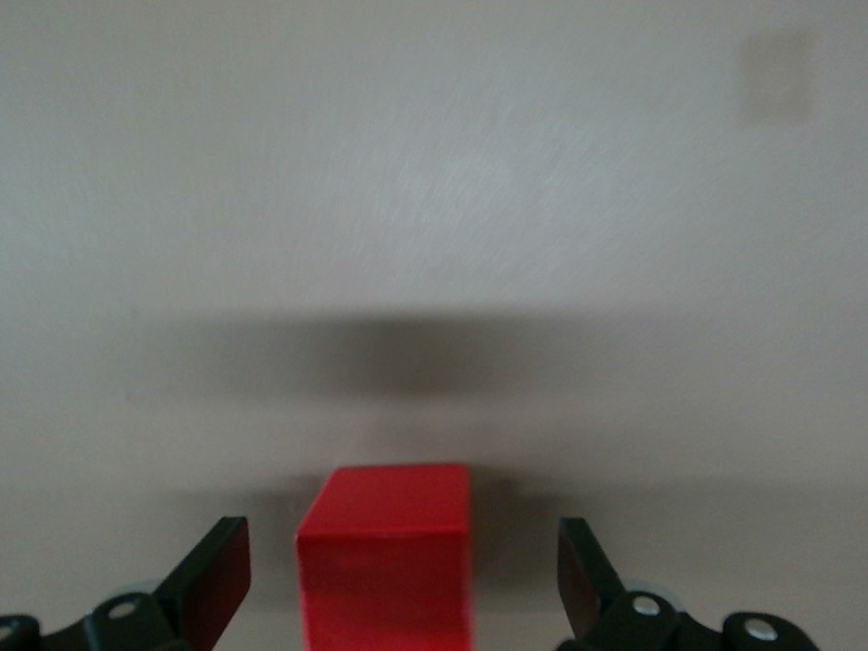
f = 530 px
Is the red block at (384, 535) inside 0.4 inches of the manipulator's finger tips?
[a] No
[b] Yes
a
